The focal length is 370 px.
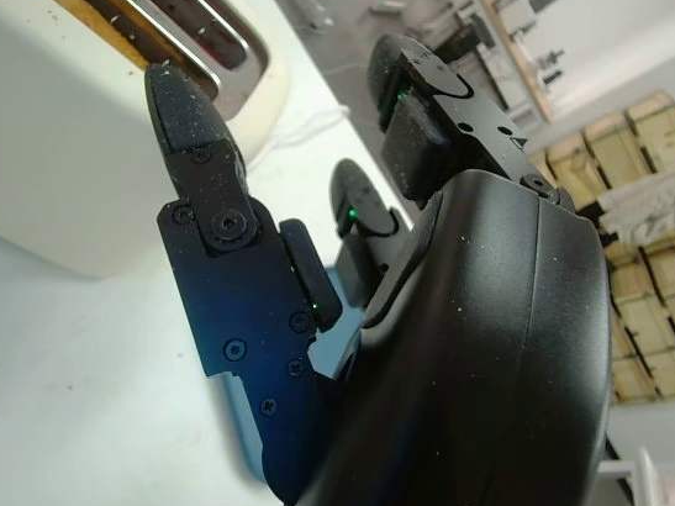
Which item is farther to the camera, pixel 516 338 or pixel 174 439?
pixel 174 439

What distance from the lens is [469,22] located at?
247.9 cm

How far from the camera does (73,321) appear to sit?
24.0cm

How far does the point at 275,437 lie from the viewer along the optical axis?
66mm

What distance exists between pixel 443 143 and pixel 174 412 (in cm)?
25.7

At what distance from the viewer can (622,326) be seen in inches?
109.30

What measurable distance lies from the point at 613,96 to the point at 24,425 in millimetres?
3491

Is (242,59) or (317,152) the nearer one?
(242,59)

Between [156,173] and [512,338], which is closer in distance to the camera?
[512,338]

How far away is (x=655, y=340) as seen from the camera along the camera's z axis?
266.3cm

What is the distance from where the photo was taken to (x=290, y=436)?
0.217 ft

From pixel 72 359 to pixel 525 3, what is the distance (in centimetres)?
310.8

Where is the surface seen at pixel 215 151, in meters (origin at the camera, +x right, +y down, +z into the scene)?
(-0.027, -0.022, 0.083)

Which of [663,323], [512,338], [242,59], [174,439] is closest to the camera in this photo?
[512,338]

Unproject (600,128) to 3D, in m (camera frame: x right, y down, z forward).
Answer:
(1.833, -0.865, 2.543)

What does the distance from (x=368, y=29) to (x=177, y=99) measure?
2.943 m

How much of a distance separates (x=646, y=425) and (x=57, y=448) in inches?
158.87

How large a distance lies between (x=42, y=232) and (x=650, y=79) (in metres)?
3.484

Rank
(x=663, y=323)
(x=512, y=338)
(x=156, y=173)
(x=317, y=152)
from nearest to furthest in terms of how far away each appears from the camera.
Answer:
(x=512, y=338), (x=156, y=173), (x=317, y=152), (x=663, y=323)

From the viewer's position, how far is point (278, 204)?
0.423m

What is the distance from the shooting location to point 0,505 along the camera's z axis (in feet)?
0.605

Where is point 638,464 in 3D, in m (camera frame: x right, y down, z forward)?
(1.012, 0.712, 1.192)

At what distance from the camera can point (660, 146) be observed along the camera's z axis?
7.854 feet
